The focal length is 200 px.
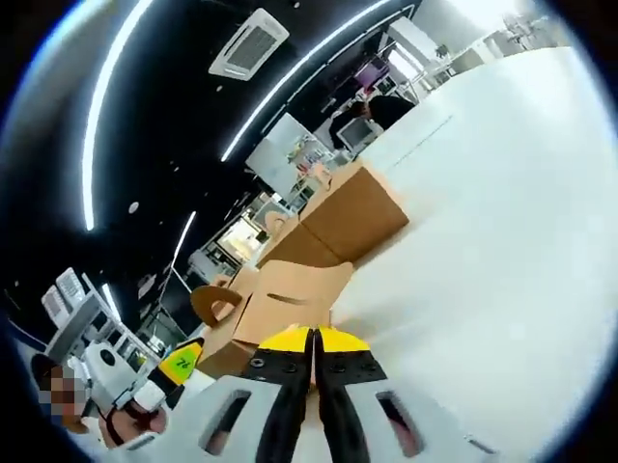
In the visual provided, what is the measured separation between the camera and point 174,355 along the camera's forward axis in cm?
13.3

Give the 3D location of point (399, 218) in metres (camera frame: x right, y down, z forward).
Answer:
(0.095, -0.016, 0.211)

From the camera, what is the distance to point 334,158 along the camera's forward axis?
299.6cm

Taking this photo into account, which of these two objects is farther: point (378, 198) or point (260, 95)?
point (260, 95)

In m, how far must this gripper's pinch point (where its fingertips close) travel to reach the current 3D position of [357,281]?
0.091

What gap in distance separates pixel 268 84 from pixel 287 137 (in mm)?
1204

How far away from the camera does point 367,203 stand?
0.208 metres

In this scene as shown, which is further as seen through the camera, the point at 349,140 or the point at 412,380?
the point at 349,140

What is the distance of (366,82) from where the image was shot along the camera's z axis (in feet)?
7.681

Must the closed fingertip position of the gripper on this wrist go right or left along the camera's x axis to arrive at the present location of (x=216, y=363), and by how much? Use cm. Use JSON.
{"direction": "left", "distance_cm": 9.4}

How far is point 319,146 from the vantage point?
144.50 inches

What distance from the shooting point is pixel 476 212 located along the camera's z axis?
13.1 centimetres

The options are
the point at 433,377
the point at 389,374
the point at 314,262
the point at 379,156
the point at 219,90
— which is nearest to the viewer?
the point at 433,377

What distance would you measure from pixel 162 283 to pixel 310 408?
5.916m

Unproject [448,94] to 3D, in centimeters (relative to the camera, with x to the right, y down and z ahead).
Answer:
(46.0, -47.5, 45.3)

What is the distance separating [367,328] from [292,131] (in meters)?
4.168

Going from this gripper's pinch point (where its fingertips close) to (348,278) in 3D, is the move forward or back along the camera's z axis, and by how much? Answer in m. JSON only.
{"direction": "forward", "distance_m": 0.102}

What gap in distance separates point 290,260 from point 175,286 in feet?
2.138

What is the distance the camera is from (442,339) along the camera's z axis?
0.090 meters

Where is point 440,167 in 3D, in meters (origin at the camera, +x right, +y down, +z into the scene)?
(0.174, -0.090, 0.228)

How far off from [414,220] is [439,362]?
15.7cm

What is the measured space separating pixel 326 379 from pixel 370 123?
279.4 cm

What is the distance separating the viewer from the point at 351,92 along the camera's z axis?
177.09 inches

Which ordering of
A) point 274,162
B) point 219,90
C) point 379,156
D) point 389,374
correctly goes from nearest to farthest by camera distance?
point 389,374 < point 379,156 < point 219,90 < point 274,162

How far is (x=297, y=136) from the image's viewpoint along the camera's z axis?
12.201 ft

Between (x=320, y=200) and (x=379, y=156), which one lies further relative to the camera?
(x=379, y=156)

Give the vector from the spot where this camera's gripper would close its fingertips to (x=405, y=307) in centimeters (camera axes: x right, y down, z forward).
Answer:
(5.7, 0.0, 0.7)
